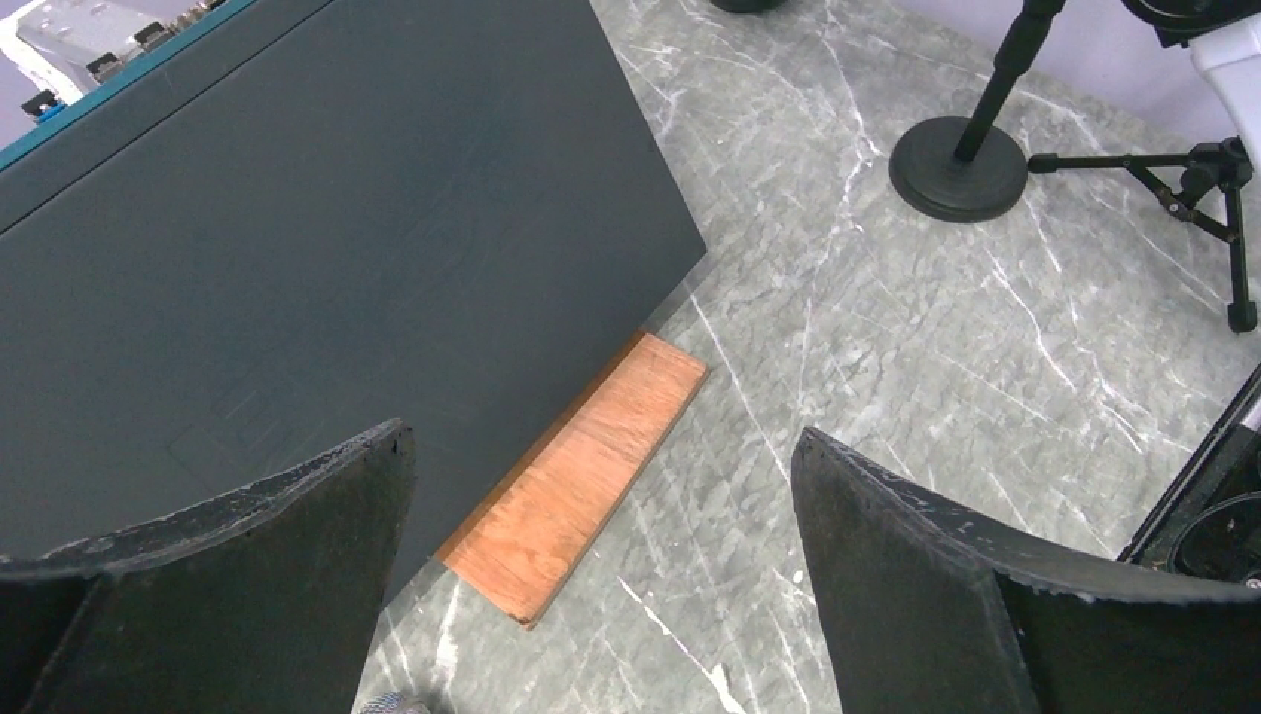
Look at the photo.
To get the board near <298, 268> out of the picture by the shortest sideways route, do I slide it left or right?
left
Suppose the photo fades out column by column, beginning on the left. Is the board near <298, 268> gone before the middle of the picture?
yes
